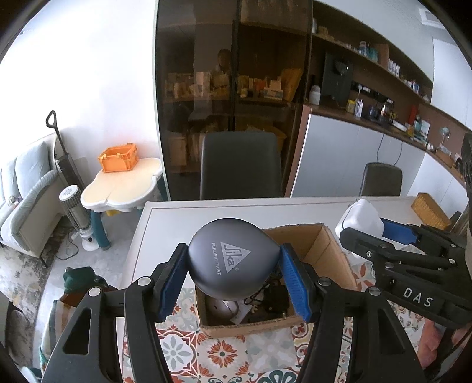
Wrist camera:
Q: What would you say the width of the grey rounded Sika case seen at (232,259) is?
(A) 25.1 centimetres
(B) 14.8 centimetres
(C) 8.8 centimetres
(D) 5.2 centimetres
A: (D) 5.2 centimetres
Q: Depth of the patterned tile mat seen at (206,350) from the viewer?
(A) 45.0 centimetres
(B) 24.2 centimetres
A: (B) 24.2 centimetres
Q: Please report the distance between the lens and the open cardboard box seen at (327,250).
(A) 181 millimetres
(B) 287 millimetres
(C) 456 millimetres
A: (B) 287 millimetres
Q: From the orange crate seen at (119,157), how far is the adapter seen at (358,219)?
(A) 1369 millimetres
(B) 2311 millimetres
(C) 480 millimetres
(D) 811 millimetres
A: (A) 1369 millimetres
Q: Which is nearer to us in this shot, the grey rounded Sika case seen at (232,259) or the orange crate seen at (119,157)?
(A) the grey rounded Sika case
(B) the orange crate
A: (A) the grey rounded Sika case
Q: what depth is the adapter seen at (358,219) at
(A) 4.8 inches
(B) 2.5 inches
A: (A) 4.8 inches
